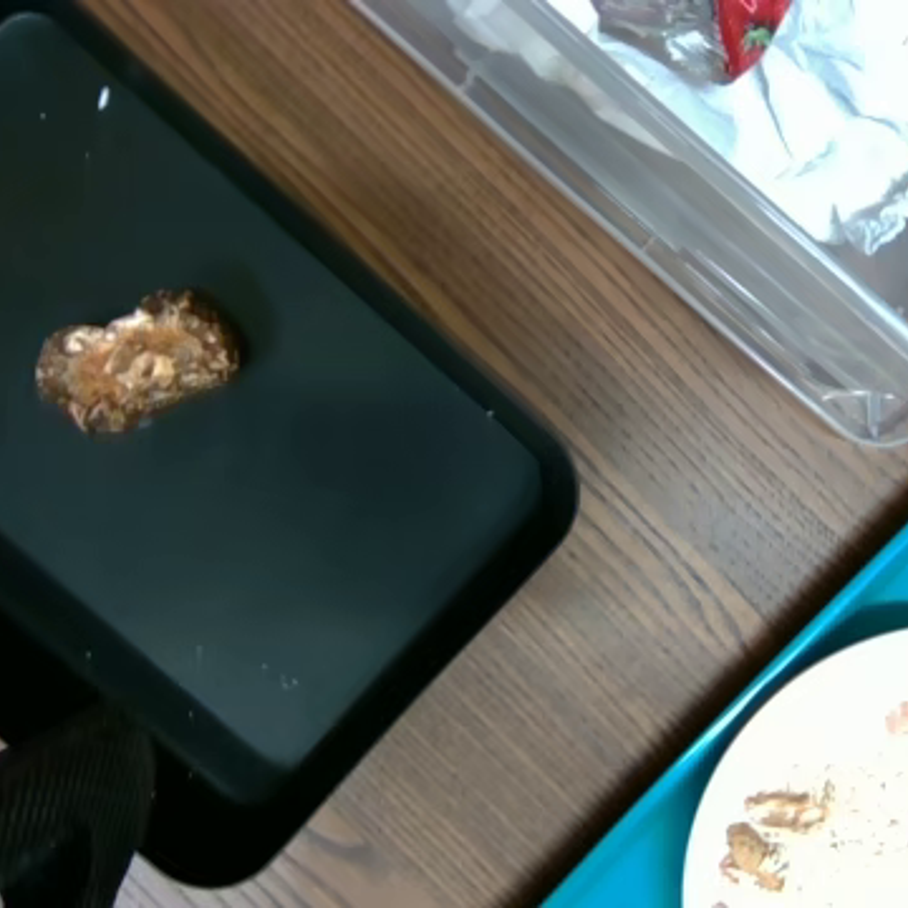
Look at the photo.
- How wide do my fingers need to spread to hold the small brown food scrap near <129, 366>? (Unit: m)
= 0.031
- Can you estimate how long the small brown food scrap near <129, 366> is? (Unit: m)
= 0.063
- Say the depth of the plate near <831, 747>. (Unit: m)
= 0.297
